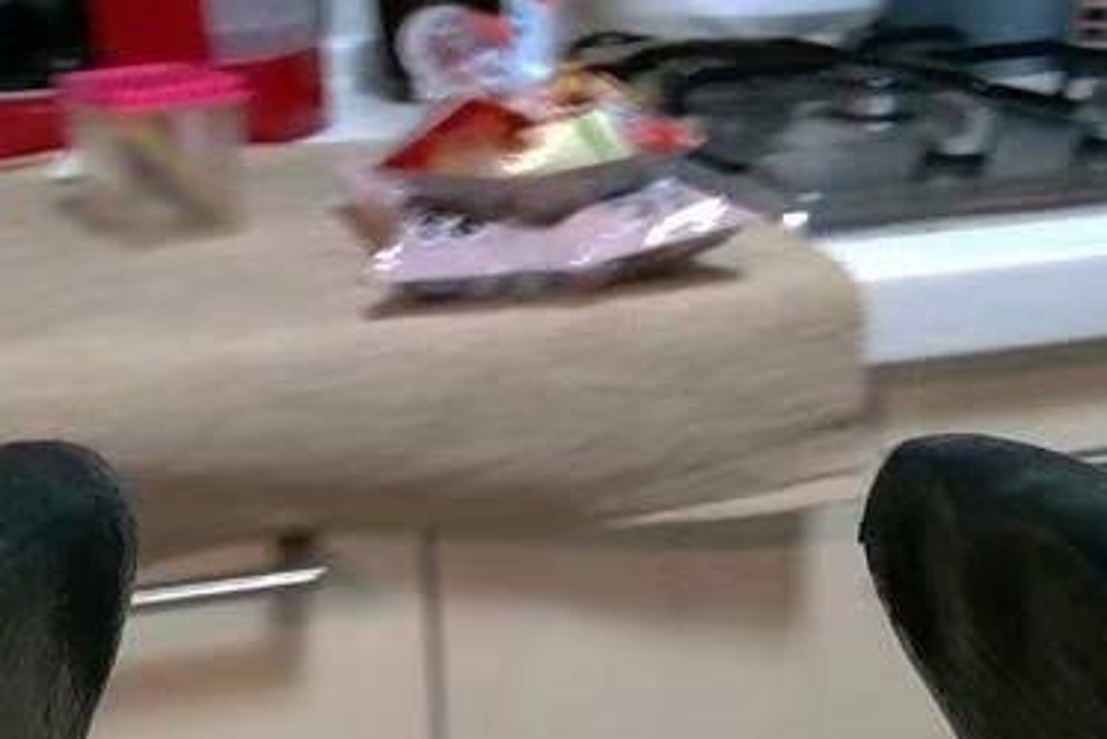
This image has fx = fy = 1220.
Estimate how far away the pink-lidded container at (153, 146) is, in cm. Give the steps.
Physical span ≈ 7.7 cm
Opposite edges: (75, 146), (241, 146)
Span in the image = 241 − 75 = 166 px
Depth = focal length × physical span ÷ span in the image = 1220 × 7.7 ÷ 166 = 56.6 cm
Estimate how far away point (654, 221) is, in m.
0.435
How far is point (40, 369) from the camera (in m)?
0.400
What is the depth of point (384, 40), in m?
0.862
